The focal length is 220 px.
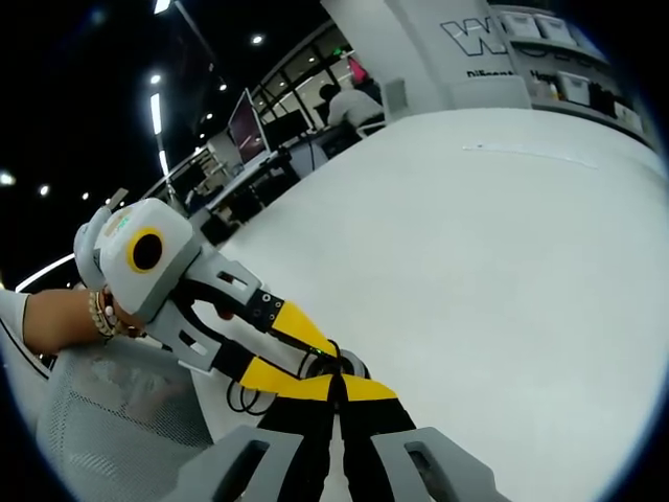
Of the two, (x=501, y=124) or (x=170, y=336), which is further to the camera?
(x=501, y=124)

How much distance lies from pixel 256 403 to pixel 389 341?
0.12 metres

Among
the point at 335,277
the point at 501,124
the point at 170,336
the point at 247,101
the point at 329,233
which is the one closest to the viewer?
the point at 170,336

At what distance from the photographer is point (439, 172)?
30.9cm

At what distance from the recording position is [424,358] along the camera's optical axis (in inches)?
5.14

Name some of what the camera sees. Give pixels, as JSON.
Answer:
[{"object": "rubber rings", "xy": [241, 400]}]

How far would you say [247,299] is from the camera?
0.453 feet

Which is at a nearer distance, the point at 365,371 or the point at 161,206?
the point at 161,206

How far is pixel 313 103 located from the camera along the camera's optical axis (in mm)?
3180

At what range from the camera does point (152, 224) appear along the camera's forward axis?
92 millimetres

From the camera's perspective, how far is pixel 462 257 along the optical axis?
6.89 inches

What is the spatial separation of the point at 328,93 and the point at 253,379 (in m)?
2.30

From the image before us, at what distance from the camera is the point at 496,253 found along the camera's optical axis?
159 mm

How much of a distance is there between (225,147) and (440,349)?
224.15 inches

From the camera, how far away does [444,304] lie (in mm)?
152

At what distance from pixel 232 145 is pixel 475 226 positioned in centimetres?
567.1

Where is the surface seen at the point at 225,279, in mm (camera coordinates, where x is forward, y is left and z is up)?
(150, 83, -11)

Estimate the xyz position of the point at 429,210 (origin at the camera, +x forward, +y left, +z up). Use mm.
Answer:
(246, -111, 66)
